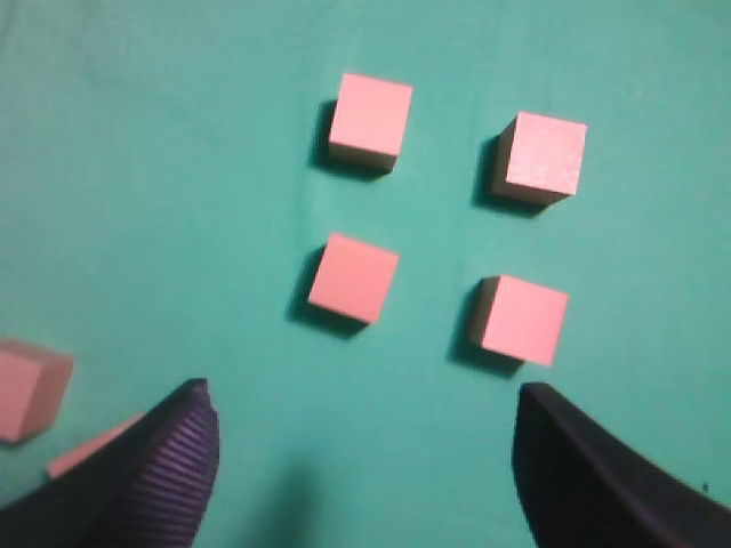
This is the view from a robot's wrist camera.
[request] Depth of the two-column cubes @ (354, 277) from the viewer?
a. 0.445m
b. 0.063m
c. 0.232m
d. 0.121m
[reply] c.
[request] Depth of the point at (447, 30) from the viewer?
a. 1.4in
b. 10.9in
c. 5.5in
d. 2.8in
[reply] b.
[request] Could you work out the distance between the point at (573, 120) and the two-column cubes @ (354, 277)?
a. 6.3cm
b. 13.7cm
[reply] b.
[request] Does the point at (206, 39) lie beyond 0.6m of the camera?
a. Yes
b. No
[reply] b.
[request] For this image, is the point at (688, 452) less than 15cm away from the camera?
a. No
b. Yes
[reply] a.
